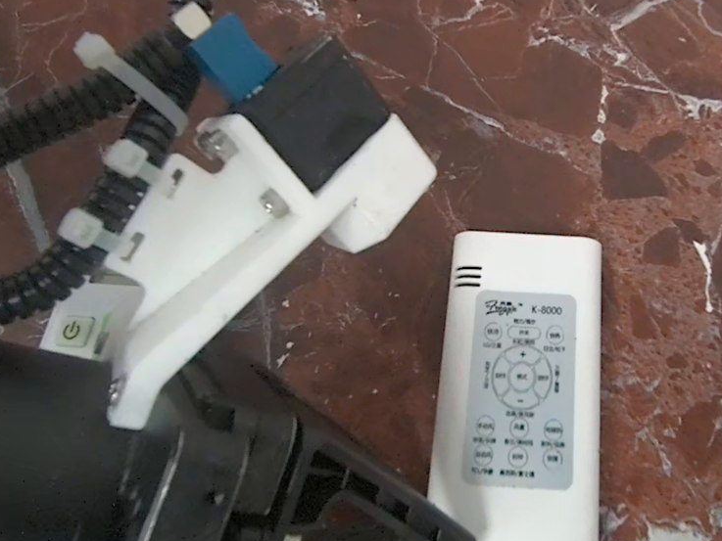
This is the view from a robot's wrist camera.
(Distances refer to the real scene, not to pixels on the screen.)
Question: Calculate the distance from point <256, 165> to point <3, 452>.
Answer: Around 70mm, point to point.

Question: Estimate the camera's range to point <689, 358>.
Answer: 224mm.

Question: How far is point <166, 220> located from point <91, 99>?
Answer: About 29mm, straight-line.

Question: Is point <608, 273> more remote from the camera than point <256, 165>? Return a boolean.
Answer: true

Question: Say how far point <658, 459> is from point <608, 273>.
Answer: Best guess: 65mm.

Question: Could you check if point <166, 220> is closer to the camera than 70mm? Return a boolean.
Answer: false

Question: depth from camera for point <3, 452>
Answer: Close to 144mm.

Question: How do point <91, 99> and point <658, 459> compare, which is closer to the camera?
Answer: It looks like point <91, 99> is nearer.

